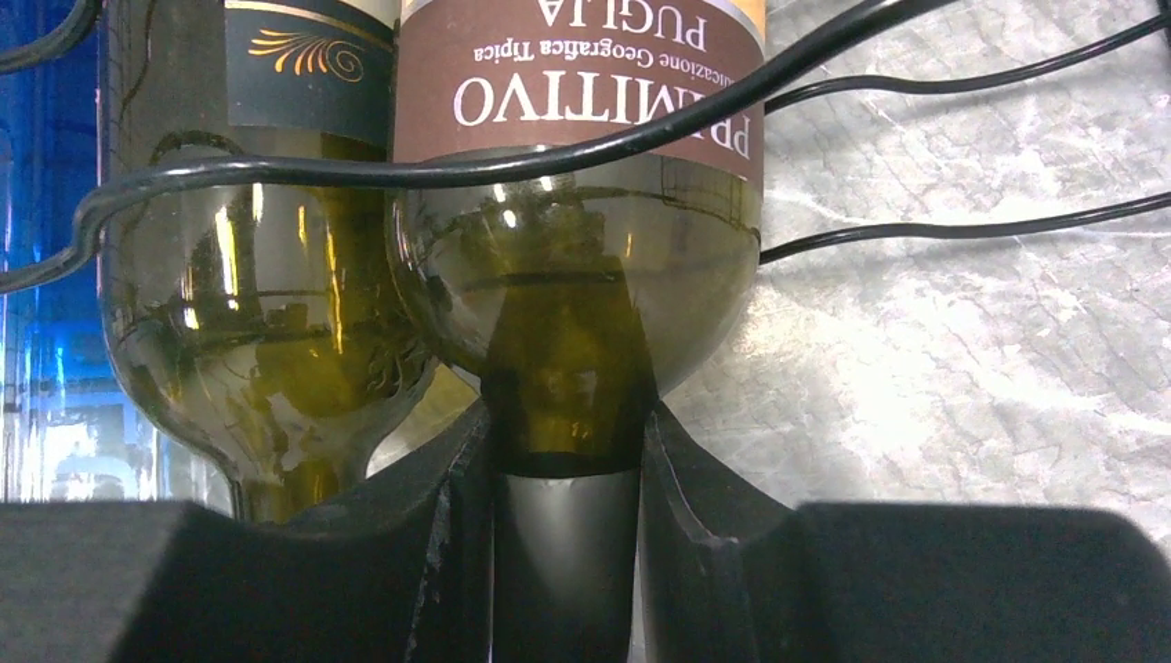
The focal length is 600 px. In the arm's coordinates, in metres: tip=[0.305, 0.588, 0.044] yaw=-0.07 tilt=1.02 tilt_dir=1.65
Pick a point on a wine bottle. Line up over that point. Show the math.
Wine bottle: pixel (274, 365)
Where the gripper would land: (601, 404)
Error right in the image ≈ -0.052 m
Error up in the image ≈ 0.008 m
Image right, in the arm's axes = (cos(yaw), sin(yaw)) = (cos(-0.07), sin(-0.07)) = (0.998, -0.070)
Image up, in the arm's axes = (-sin(yaw), cos(yaw)) = (0.070, 0.998)
Move = error right * image right + error up * image up = -0.052 * (0.998, -0.070) + 0.008 * (0.070, 0.998) = (-0.051, 0.012) m
Goal = tip + move = (0.305, 0.588) + (-0.051, 0.012) = (0.254, 0.600) m
Length of the move = sqrt((-0.051)^2 + 0.012^2) = 0.052 m
Lined up to begin with (within 0.02 m)? 0.052 >= 0.02, so no
